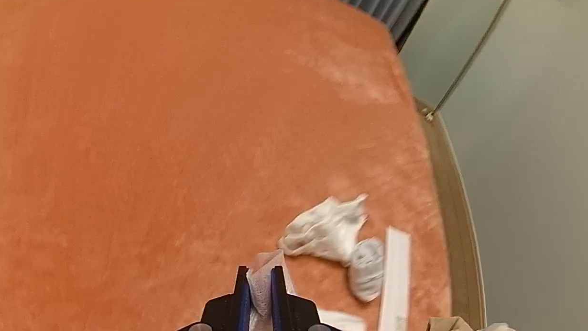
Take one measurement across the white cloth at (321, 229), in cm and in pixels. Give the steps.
Physical span ≈ 7.0 cm
Edge pixels: (317, 256), (328, 197)
Apparent span = sqrt((328 - 317)^2 + (256 - 197)^2) = 60 px
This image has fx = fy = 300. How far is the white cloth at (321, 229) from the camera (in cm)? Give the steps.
Depth = focal length * physical span / apparent span = 300 * 7.0 / 60 = 35.0 cm
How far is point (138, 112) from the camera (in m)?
0.39
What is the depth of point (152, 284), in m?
0.27
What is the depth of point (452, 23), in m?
1.37
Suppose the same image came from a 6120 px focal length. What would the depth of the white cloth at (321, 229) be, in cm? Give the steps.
Depth = focal length * physical span / apparent span = 6120 * 7.0 / 60 = 714.0 cm
